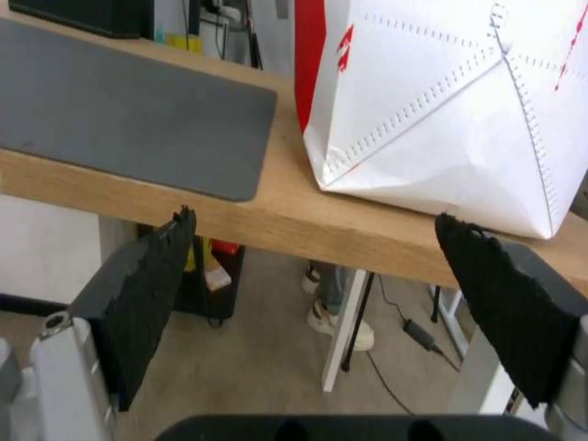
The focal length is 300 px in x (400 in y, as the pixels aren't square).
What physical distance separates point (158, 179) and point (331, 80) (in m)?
0.127

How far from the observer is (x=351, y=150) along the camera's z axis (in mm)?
216

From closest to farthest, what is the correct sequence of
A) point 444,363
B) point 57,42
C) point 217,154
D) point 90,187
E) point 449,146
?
point 90,187
point 449,146
point 217,154
point 57,42
point 444,363

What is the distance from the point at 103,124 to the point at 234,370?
92.3 cm

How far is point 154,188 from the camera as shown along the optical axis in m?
0.179

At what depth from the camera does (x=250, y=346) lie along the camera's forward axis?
1123 mm

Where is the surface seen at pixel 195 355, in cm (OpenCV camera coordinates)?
(-34.6, 35.6, 103.7)

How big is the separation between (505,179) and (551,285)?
0.509 ft

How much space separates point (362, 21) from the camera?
19.8cm

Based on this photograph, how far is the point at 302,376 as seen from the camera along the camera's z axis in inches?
42.73

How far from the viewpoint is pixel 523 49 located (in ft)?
0.632

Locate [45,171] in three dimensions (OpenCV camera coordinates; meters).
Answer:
(-0.149, -0.022, 0.176)

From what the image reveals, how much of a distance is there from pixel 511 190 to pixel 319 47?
162mm

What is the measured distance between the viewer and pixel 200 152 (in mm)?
233

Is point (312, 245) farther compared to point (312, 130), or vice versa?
point (312, 130)

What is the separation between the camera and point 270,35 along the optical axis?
2.583 m

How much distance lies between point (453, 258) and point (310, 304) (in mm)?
1293

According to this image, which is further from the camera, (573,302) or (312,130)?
(312,130)

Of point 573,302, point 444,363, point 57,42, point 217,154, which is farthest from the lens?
point 444,363

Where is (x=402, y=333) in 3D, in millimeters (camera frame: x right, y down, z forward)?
(512, 403, 1404)

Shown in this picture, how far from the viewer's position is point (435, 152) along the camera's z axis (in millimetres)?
210

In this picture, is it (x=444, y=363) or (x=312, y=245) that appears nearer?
(x=312, y=245)

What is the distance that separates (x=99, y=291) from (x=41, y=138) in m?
0.172
